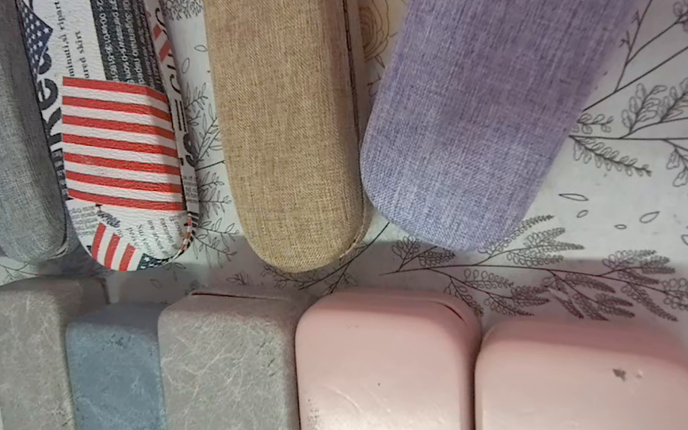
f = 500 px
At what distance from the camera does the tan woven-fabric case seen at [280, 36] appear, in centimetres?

18.1 cm.

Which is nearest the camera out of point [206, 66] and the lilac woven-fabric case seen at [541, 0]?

The lilac woven-fabric case seen at [541, 0].

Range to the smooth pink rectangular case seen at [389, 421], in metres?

0.187 m.

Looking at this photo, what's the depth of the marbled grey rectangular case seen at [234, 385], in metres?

0.210 m.

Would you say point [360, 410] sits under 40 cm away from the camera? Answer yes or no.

Yes.

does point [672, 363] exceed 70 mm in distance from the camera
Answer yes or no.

Yes.

